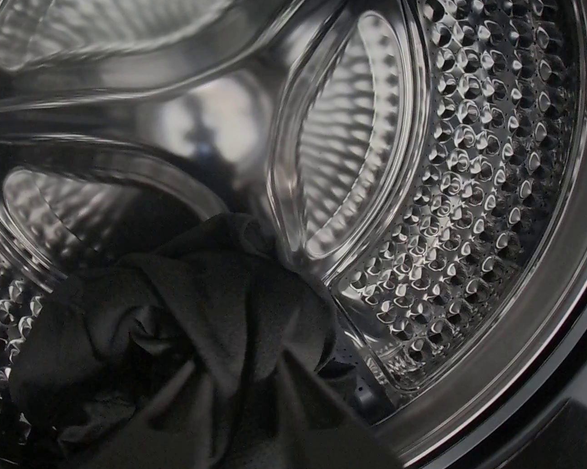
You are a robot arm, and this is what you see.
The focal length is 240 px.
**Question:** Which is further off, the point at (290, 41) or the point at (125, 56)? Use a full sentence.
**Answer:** Depth comparison of the point at (290, 41) and the point at (125, 56): the farther is the point at (290, 41).

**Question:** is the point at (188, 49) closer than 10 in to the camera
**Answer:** yes

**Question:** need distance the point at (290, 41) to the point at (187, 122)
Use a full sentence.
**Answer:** The Euclidean distance from the point at (290, 41) to the point at (187, 122) measures 4.1 in.

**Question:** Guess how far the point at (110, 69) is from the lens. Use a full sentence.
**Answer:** Along the camera's viewing axis, the point at (110, 69) is 4.3 in out.

